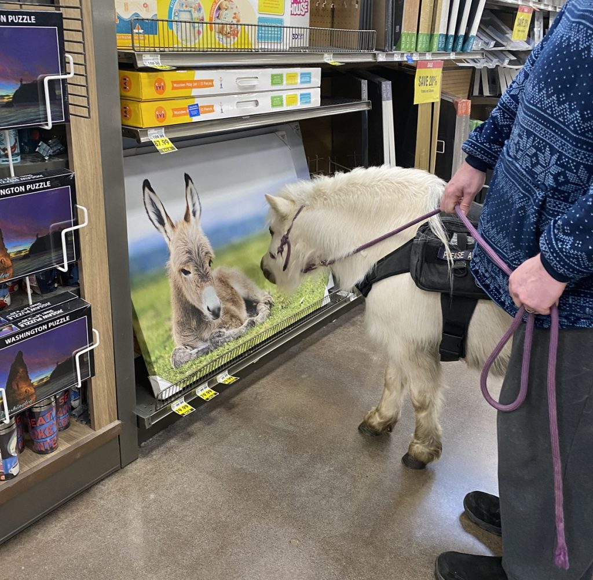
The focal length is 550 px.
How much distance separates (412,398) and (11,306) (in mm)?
1294

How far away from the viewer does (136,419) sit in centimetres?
195

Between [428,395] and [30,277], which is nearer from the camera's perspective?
[30,277]

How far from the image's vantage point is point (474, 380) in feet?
8.56

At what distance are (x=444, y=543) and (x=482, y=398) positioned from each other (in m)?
0.91

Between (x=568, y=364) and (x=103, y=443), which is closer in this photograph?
(x=568, y=364)

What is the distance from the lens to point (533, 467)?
1.24m

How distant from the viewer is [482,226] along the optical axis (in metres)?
1.26

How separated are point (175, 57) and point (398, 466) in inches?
62.9

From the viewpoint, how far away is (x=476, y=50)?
3381 millimetres

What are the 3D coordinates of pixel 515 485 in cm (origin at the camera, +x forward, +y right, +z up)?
(128, 51, -46)

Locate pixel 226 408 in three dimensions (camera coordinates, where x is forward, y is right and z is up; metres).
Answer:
(2.35, -0.30, -0.50)

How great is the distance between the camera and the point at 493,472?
79.9 inches

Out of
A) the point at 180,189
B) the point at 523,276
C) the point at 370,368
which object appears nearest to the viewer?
the point at 523,276

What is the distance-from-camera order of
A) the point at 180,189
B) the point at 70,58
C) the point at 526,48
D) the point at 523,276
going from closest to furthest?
the point at 523,276 < the point at 70,58 < the point at 180,189 < the point at 526,48

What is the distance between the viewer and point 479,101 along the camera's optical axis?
175 inches

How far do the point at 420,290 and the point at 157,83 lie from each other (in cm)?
103

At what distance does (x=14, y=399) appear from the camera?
150 cm

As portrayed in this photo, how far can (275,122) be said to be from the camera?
7.19 ft

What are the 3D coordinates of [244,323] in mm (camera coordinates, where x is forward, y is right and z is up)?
(2518, -237, -154)

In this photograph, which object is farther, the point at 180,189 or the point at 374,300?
the point at 180,189

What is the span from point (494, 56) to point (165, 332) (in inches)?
119

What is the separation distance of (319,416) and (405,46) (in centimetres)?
184
